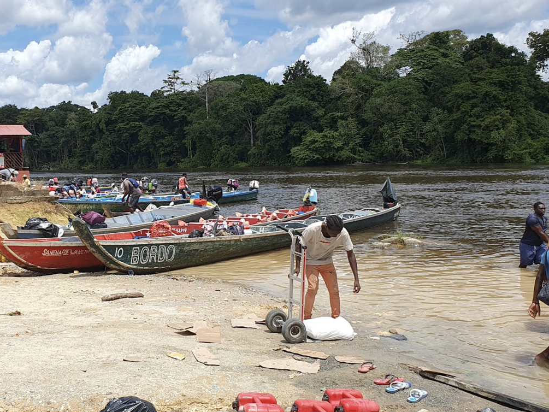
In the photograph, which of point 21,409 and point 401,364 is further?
point 401,364

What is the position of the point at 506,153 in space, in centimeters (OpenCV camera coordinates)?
(2275, -517, 5345)

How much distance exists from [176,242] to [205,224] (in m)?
2.16

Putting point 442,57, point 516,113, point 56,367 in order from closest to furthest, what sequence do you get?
point 56,367 → point 516,113 → point 442,57

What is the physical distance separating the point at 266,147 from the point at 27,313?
6655 centimetres

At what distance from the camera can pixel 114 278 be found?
11108 mm

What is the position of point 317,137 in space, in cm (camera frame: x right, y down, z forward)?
(516, -824, 6606)

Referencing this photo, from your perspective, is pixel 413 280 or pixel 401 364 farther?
pixel 413 280

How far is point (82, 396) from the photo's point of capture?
457 cm

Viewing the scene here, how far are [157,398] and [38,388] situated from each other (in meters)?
1.01

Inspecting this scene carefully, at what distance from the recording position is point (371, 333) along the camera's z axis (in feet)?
25.2

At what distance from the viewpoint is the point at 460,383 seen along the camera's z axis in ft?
17.7

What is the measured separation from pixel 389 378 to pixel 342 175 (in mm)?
44560

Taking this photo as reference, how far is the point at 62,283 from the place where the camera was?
33.8ft

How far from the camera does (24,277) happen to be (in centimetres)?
1101

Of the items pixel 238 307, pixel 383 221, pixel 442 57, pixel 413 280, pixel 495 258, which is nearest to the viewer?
pixel 238 307

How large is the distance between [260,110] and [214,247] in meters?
65.7

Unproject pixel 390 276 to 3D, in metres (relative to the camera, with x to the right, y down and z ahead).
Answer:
(2.50, 1.52, 11.70)

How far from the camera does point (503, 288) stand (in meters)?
10.4

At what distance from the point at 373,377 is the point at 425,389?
0.56m

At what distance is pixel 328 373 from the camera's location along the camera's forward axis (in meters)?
5.74

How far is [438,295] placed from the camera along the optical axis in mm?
10033

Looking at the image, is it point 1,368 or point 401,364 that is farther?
point 401,364
